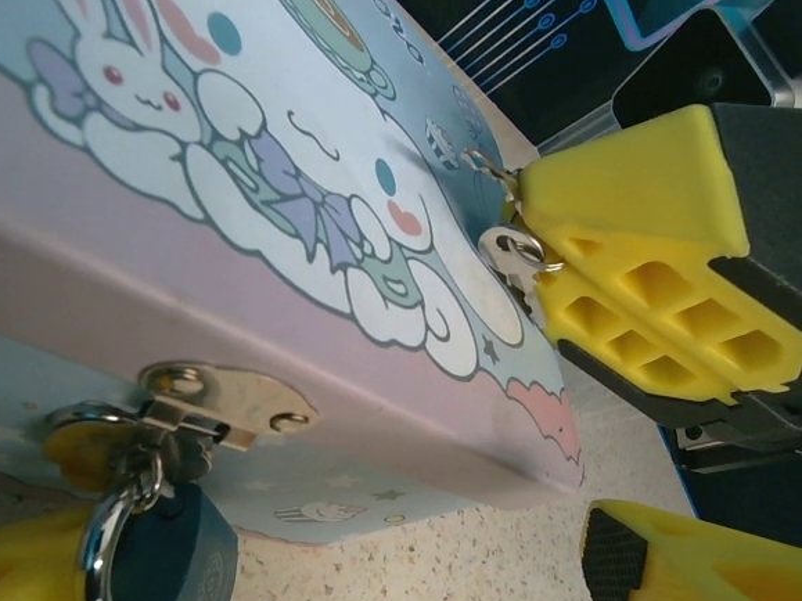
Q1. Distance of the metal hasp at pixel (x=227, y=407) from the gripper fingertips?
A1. The metal hasp at pixel (x=227, y=407) is 41 mm away.

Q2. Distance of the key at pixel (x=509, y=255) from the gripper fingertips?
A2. The key at pixel (x=509, y=255) is 61 mm away.

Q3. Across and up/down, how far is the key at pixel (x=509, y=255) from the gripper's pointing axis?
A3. The alignment correction needed for the key at pixel (x=509, y=255) in the tool frame is 29 mm to the right and 35 mm up.

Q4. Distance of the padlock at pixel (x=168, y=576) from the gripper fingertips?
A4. The padlock at pixel (x=168, y=576) is 33 mm away.

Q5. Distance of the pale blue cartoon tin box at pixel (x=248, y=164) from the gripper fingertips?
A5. The pale blue cartoon tin box at pixel (x=248, y=164) is 63 mm away.

